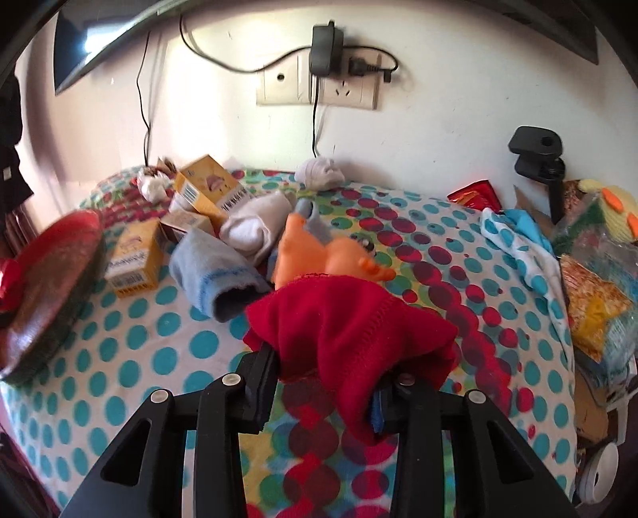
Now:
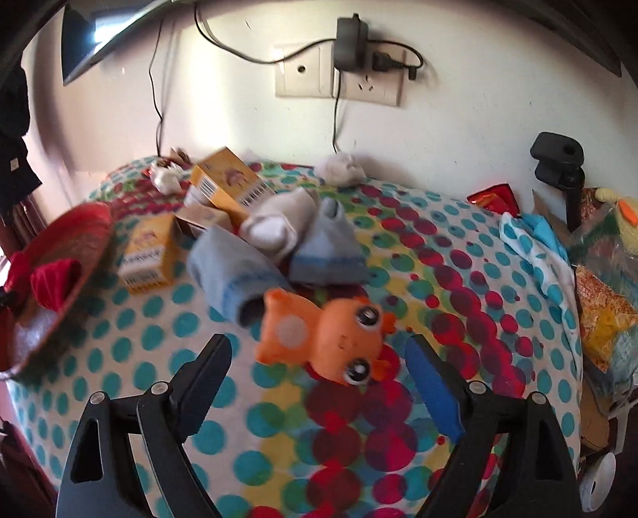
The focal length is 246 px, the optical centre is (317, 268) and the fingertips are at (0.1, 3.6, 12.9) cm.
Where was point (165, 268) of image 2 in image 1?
[149, 271]
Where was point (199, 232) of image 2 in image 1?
[181, 236]
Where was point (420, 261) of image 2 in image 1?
[397, 258]
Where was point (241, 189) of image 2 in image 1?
[222, 194]
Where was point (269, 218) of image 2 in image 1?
[246, 220]
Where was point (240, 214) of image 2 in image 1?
[220, 218]
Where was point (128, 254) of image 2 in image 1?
[114, 258]
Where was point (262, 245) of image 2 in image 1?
[240, 246]
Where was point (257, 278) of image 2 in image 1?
[231, 273]
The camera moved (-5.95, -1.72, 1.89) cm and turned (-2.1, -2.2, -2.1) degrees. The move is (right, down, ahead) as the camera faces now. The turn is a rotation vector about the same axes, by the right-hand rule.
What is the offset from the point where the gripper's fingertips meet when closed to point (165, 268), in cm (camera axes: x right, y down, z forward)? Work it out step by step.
In image 1: (149, 271)
Lens distortion: too large to triangulate
Depth ≈ 22.7 cm
Right of the camera ≈ -16.3 cm
Down from the camera ≈ 0.0 cm
From the fingertips = (right, down, depth) - fingertips = (-16.3, 0.0, 22.7) - (0.1, 3.6, 12.9) = (-16.4, -3.6, 9.8) cm
If I closed now, would that point be between the fingertips? no
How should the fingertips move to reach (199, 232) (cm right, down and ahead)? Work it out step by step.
In image 1: (181, 236)
Lens distortion: too large to triangulate
Depth ≈ 26.1 cm
Right of the camera ≈ -13.8 cm
Down from the camera ≈ -4.1 cm
From the fingertips = (right, down, depth) - fingertips = (-13.8, -4.1, 26.1) - (0.1, 3.6, 12.9) = (-13.9, -7.7, 13.2) cm
If I closed now, would that point be between the fingertips? no
